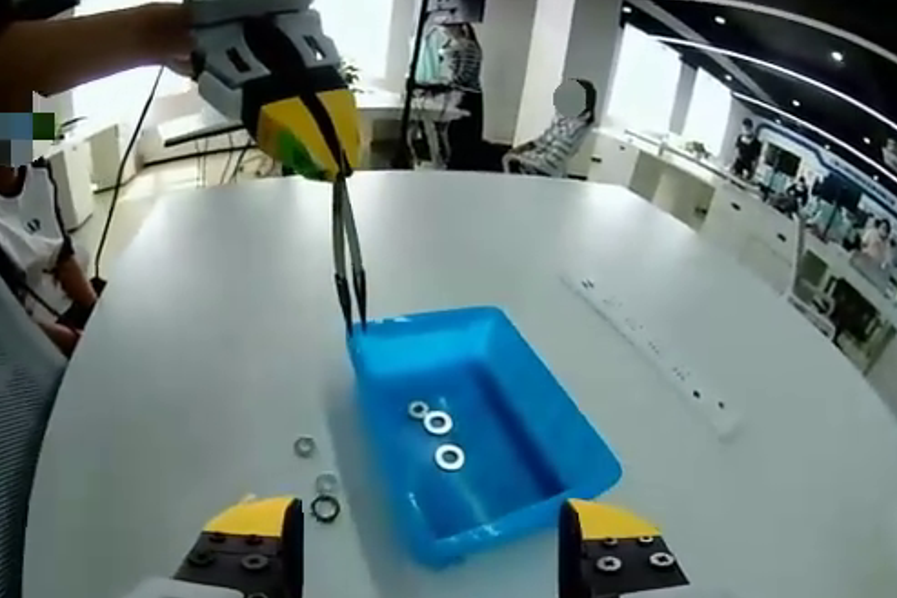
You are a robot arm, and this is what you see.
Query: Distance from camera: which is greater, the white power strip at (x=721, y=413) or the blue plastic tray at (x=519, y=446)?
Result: The white power strip.
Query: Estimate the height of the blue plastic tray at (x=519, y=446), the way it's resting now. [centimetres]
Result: 5.3 cm.
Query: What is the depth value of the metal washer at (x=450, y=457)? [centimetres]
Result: 24.3 cm.
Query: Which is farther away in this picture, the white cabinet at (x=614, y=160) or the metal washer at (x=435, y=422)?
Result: The white cabinet.
